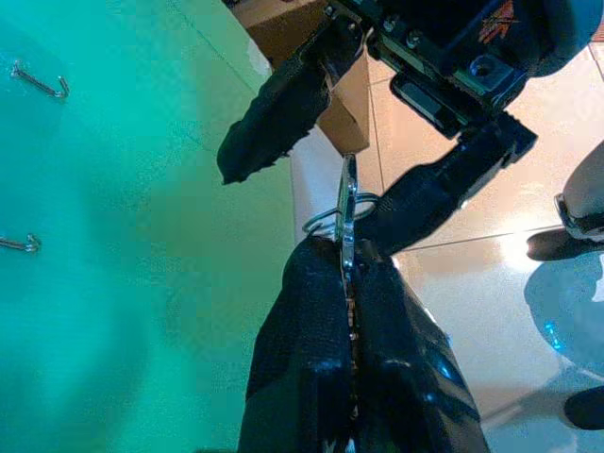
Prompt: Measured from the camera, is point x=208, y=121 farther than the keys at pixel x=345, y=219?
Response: Yes

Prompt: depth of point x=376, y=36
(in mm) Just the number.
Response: 138

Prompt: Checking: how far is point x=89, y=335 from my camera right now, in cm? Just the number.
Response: 21.1

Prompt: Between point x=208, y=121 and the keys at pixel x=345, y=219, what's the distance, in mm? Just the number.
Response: 310

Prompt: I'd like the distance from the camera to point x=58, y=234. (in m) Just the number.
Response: 0.207

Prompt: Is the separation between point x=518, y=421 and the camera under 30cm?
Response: No

